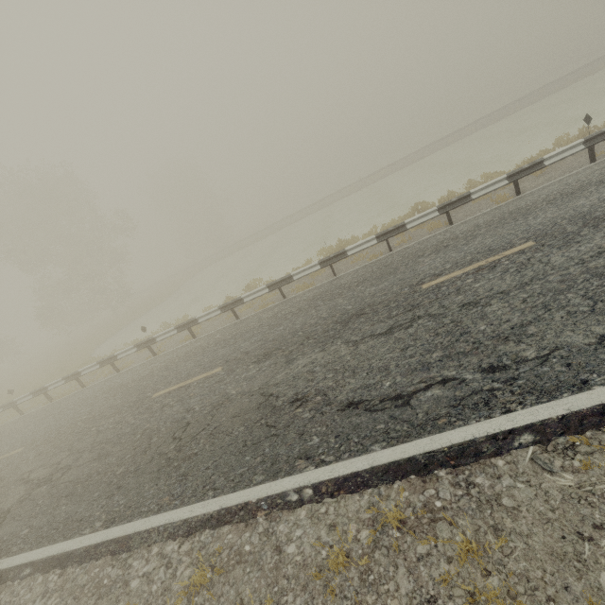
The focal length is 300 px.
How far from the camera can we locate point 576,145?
27.1ft

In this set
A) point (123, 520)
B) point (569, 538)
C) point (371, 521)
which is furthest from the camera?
point (123, 520)

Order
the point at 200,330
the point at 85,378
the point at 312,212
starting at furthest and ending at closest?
the point at 312,212, the point at 85,378, the point at 200,330

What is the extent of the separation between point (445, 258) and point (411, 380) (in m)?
4.08

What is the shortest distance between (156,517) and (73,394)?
11.4 m

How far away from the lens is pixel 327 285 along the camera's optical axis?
388 inches

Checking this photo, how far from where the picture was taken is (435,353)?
4574 millimetres

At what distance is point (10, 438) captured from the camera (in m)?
11.1

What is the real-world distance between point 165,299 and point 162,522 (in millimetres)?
29888

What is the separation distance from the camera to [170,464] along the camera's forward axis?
17.2ft

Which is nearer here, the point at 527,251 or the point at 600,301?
the point at 600,301

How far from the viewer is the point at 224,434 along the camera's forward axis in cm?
527

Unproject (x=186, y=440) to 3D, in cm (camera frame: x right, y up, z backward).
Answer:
(-216, -257, -564)

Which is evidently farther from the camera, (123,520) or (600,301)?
(123,520)

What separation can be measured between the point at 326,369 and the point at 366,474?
2167 mm

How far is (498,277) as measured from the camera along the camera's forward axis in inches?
216

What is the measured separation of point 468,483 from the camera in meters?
3.02

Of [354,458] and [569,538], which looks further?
[354,458]

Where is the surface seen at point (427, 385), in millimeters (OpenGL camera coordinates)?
(1706, -1127, -4121)

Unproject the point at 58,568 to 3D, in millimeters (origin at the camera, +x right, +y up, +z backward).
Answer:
(-3686, -4014, -4562)

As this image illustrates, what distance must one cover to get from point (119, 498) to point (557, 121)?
96.9 ft

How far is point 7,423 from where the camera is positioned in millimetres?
13945
